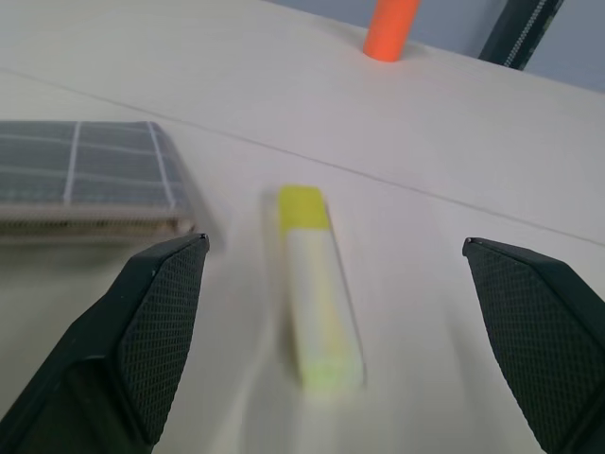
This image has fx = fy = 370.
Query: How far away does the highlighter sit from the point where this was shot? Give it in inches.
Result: 7.0
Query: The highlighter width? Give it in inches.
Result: 1.1
